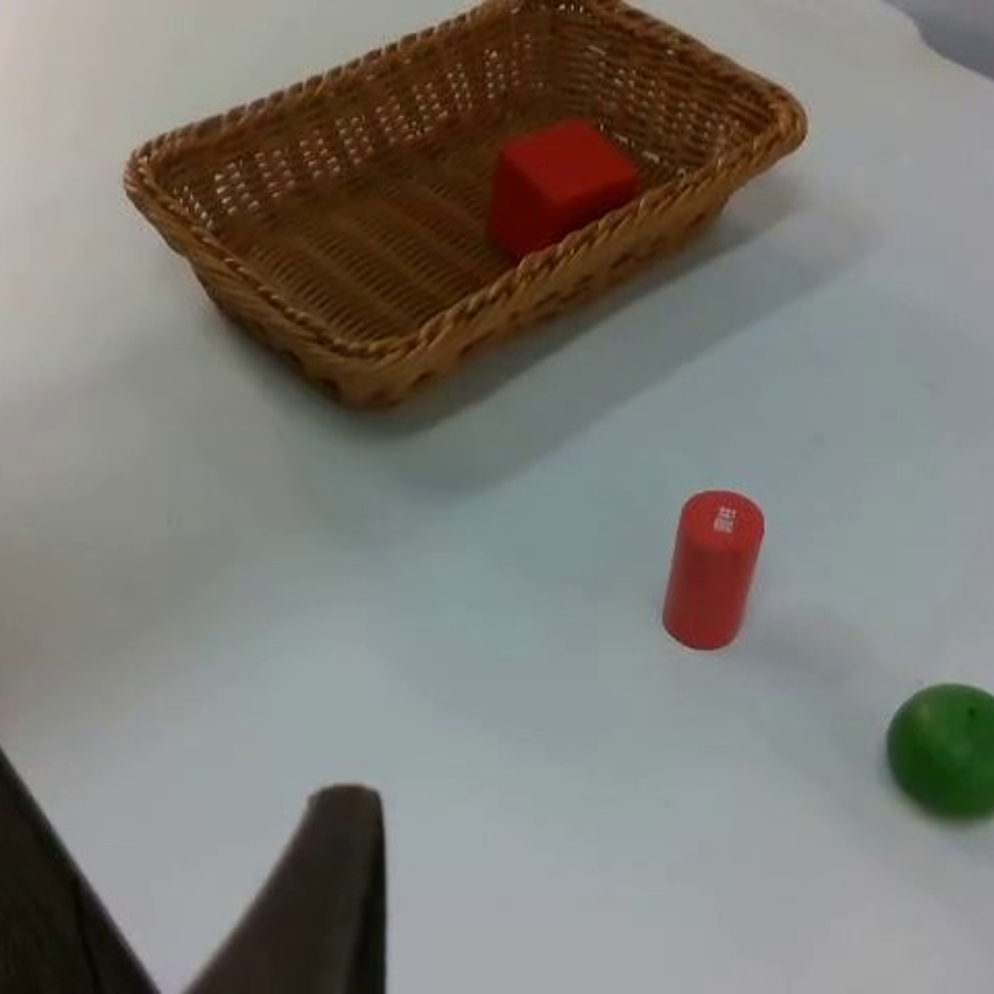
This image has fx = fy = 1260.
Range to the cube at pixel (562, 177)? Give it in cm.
57.3 centimeters
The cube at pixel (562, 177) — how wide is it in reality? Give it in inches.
2.6 inches
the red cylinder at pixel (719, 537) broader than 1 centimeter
yes
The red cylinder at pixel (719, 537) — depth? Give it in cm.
43.5 centimeters
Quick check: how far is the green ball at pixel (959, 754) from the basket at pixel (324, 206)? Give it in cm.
40.6 centimeters
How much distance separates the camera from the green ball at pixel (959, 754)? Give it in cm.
40.5 centimeters
